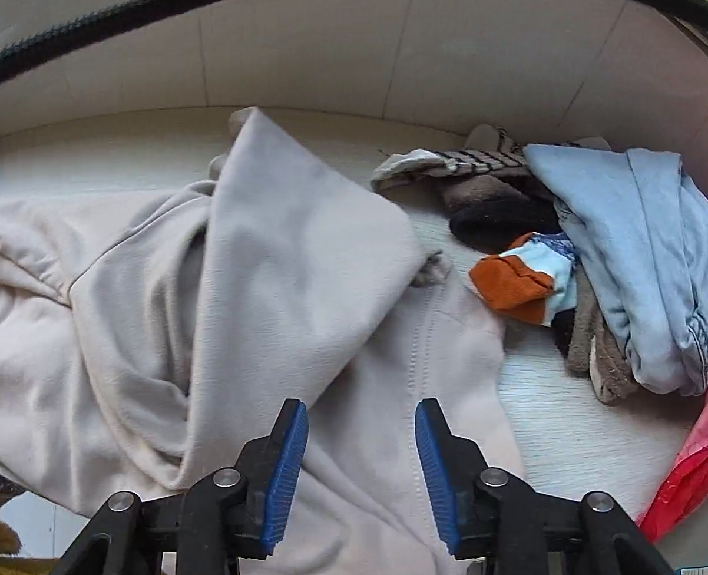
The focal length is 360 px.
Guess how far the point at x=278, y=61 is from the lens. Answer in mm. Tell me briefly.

The distance between the lens and the point at x=278, y=61 is 296 mm.

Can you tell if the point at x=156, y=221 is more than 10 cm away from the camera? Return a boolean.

True

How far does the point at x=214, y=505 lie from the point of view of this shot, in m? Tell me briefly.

Seen from the camera, the point at x=214, y=505 lies at a depth of 0.064 m.

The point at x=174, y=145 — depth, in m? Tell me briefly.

The point at x=174, y=145 appears at a camera distance of 0.310 m.

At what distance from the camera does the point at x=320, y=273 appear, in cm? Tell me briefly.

From the lens, the point at x=320, y=273 is about 19.2 cm away.

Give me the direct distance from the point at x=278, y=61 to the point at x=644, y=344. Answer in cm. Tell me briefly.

From the point at x=278, y=61 to the point at x=644, y=344 it is 37.3 cm.

